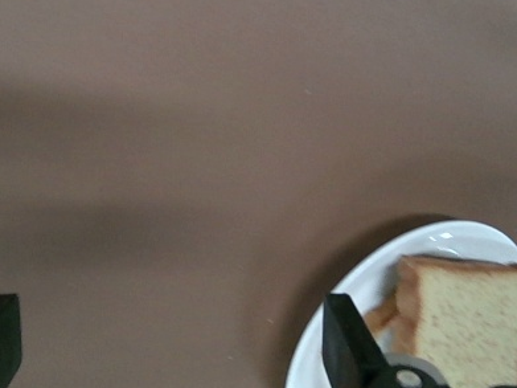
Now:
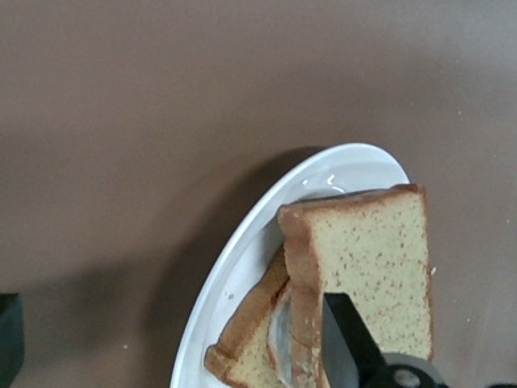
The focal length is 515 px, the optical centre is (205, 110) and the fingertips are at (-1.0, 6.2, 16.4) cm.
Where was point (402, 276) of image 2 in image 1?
[497, 337]
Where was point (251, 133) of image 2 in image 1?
[392, 196]
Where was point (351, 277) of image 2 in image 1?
[446, 323]
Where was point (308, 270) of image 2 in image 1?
[412, 308]
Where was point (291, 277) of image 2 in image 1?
[399, 309]
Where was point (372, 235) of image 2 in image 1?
[474, 296]
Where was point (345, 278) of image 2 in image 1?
[441, 322]
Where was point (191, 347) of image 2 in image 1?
[309, 345]
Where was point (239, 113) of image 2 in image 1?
[385, 180]
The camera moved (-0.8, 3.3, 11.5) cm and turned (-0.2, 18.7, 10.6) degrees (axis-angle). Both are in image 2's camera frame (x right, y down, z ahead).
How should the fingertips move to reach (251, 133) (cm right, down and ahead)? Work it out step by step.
In image 1: (392, 196)
Lens distortion: small
Without the rotation = (392, 196) rotated by (0.2, -18.7, -10.6) degrees = (229, 170)
Parallax in y = 170 − 133 = 37 px
Pixels from centre = 170 − 110 = 60 px
Depth = (focal length × move down − pixels from centre × move ahead) / parallax = (515 × 3.3 − 60 × 11.5) / 37 = (1699.5 − 690) / 37 = 1009.5 / 37 = 27.3 cm
Right of the camera = (x − centre x) × depth / focal length = (251 − 205) × 27.3 / 515 = 2.4 cm
Down from the camera = (y − centre y) × depth / focal length = (133 − 110) × 27.3 / 515 = 1.2 cm
From the fingertips = (right, down, depth) − fingertips = (2.4, 1.2, 27.3) − (-1.0, 6.2, 16.4) = (3.4, -5.0, 10.9) cm
Between the fingers? no
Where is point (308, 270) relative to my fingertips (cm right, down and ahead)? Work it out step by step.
In image 1: (412, 308)
Lens distortion: small
Without the rotation = (412, 308) rotated by (0.2, -18.7, -10.6) degrees = (264, 267)
Parallax in x = 264 − 308 = -44 px
Pixels from centre = 264 − 205 = 59 px
Depth = (focal length × move right − pixels from centre × move ahead) / parallax = (515 × (-0.8) − 59 × 11.5) / (-44) = (-412 − 678.5) / (-44) = -1090.5 / (-44) = 24.8 cm
Right of the camera = (x − centre x) × depth / focal length = (308 − 205) × 24.8 / 515 = 5.0 cm
Down from the camera = (y − centre y) × depth / focal length = (270 − 110) × 24.8 / 515 = 7.7 cm
From the fingertips = (right, down, depth) − fingertips = (5.0, 7.7, 24.8) − (-1.0, 6.2, 16.4) = (6.0, 1.5, 8.4) cm
Between the fingers? no
